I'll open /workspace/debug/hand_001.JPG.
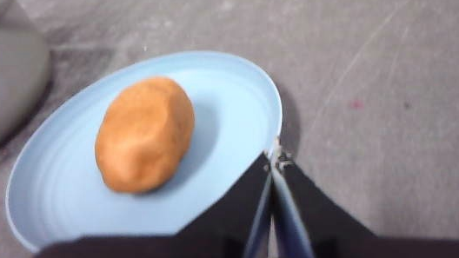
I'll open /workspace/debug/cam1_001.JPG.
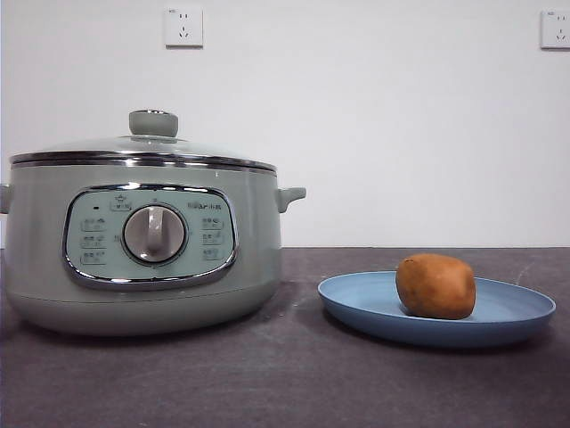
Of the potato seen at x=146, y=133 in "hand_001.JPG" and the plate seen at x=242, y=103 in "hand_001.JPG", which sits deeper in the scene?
the plate

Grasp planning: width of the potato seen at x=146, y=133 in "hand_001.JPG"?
roughly 5.8 cm

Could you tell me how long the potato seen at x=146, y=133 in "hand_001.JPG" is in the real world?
roughly 8.8 cm

